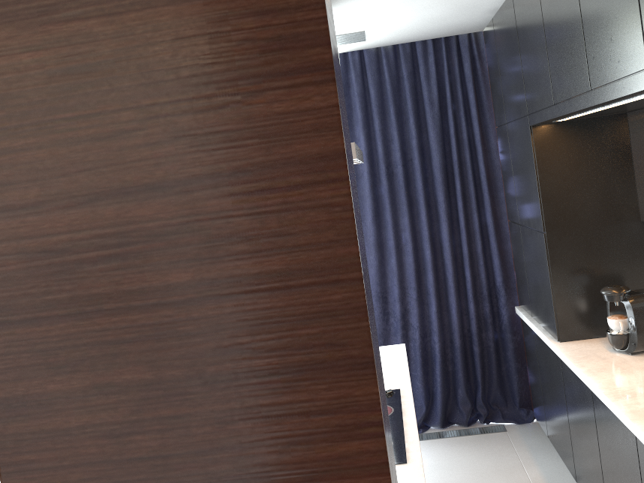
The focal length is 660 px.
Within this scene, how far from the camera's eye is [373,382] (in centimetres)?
45

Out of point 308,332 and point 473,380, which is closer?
point 308,332

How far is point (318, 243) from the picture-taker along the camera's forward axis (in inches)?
17.6

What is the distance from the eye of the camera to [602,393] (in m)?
2.64

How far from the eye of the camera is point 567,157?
10.8ft

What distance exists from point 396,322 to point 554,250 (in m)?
1.39

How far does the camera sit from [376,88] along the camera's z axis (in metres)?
4.28

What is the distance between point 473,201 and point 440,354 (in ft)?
3.37

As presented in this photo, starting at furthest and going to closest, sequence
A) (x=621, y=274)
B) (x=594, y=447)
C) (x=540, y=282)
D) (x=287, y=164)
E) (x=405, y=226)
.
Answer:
(x=405, y=226)
(x=540, y=282)
(x=621, y=274)
(x=594, y=447)
(x=287, y=164)

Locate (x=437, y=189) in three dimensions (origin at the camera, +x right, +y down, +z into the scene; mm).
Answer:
(755, -342, 4319)

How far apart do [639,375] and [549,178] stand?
1035 millimetres

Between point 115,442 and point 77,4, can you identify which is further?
point 115,442

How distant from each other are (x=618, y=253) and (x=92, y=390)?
3285 mm

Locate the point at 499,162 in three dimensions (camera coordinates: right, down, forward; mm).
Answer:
(1161, -517, 4293)

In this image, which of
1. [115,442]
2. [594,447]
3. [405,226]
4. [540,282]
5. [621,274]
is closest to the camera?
[115,442]

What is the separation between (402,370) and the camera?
10.9 ft

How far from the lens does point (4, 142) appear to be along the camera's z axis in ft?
1.51

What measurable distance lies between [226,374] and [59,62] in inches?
9.6

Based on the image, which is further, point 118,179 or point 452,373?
point 452,373

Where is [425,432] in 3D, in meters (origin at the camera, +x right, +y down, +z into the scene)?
(0.69, 1.26, 4.46)

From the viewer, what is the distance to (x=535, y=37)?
292cm

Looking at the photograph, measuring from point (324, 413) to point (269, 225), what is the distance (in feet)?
0.44

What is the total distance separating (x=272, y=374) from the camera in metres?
0.46
